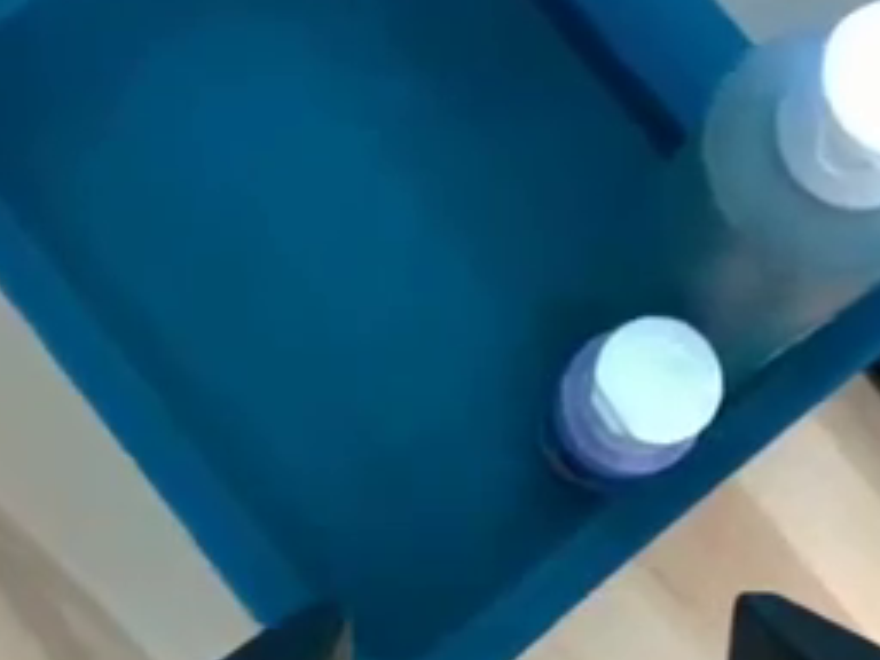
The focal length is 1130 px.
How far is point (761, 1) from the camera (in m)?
1.26
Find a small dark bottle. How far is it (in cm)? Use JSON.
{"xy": [623, 400], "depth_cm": 23.2}
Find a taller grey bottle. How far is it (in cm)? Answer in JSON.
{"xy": [830, 180], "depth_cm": 18.7}
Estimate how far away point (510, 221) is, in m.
0.34
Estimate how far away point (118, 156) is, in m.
0.34
